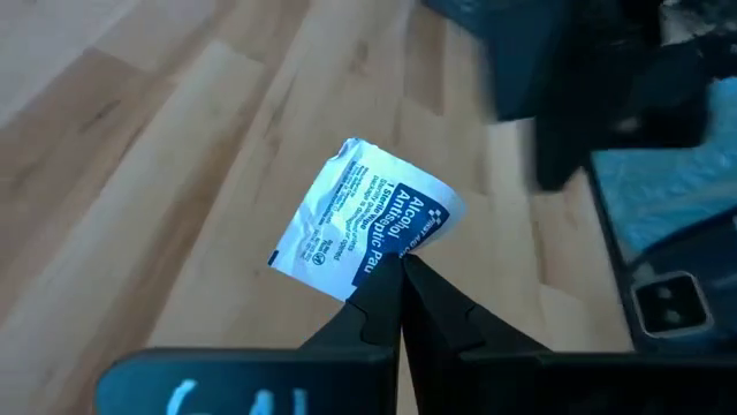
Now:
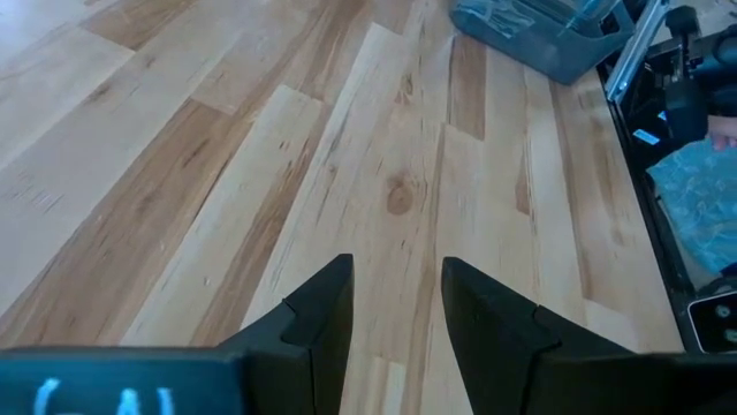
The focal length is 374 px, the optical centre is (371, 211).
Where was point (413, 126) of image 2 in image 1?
[368, 97]
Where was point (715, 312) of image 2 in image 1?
[658, 294]
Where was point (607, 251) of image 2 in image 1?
[561, 235]
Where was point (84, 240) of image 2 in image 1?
out of view
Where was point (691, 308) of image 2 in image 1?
[637, 291]
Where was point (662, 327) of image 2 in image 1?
[610, 310]
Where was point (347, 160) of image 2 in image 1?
[291, 132]
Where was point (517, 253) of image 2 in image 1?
[475, 237]
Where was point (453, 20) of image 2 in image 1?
out of view
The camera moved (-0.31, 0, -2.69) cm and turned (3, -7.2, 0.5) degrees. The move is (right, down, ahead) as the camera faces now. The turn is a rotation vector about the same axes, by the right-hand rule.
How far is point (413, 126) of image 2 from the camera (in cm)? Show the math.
Same point in image 1: (368, 97)
Lens distortion: small
Without the rotation = (368, 97) rotated by (-3, 7.2, -0.5) degrees = (414, 117)
Parallax in y = 117 - 126 = -9 px, too small to triangulate
Depth ≈ 30.9 cm
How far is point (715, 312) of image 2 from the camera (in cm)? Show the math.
Same point in image 1: (658, 294)
Lens distortion: small
Without the rotation = (658, 294) rotated by (-3, 7.2, -0.5) degrees = (747, 323)
Parallax in x = 747 - 715 = 32 px
Pixels from centre = 747 - 371 = 376 px
Depth = (focal length × move right - pixels from centre × move ahead) / parallax = (374 × (-0.31) - 376 × (-2.69)) / 32 = (-115.94 - (-1011.44)) / 32 = 895.5 / 32 = 28.0 cm
